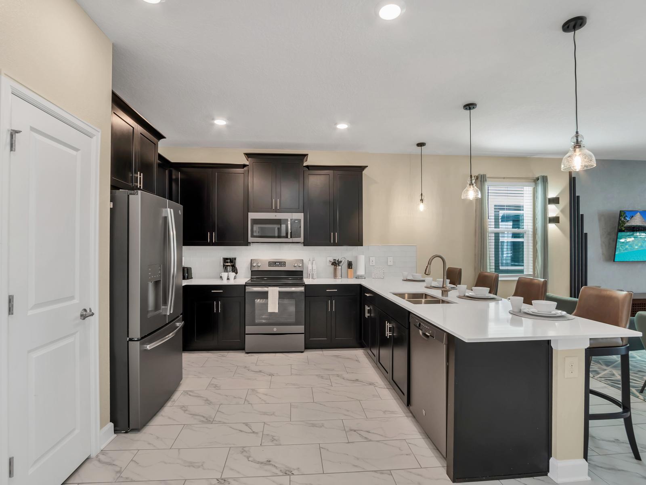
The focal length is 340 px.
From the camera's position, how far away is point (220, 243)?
482 centimetres

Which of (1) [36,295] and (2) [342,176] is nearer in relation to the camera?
(1) [36,295]

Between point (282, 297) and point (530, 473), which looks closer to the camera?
point (530, 473)

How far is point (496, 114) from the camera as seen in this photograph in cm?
373

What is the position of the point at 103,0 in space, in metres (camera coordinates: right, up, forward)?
(-1.28, 1.41, 2.01)

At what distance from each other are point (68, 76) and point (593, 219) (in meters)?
6.90

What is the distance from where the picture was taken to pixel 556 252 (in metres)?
5.55

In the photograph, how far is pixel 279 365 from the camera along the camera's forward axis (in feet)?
13.2

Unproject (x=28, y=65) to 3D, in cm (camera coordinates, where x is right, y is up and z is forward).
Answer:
(-143, 86, 167)

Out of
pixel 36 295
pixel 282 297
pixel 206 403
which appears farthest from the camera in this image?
pixel 282 297

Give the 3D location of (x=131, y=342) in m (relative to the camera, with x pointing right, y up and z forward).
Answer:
(-1.40, -0.73, 2.51)

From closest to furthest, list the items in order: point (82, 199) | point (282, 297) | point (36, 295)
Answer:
point (36, 295) → point (82, 199) → point (282, 297)

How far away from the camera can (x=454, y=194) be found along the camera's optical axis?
18.0 ft

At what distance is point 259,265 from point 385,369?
2.39 meters

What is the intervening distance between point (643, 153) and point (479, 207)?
2.59 metres

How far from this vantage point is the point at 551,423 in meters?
2.03

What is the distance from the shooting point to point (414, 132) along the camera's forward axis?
14.4ft

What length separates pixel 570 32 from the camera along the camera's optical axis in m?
2.27

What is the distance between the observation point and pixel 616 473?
2.07 m

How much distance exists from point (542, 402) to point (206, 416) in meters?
2.39

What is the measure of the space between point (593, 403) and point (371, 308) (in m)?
2.15

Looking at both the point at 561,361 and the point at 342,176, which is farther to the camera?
the point at 342,176

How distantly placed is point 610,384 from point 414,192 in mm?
3309
